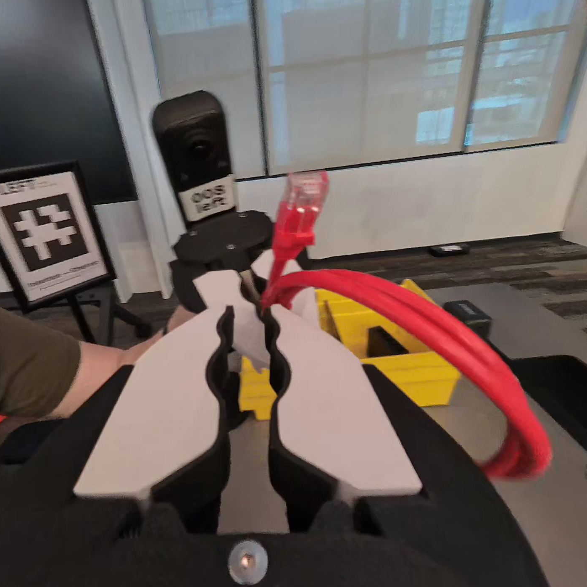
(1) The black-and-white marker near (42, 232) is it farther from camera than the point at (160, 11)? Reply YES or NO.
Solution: NO
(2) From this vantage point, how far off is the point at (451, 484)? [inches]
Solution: 2.6 in
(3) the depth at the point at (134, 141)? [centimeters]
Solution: 242.0 cm
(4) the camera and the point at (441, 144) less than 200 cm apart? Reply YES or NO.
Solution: NO
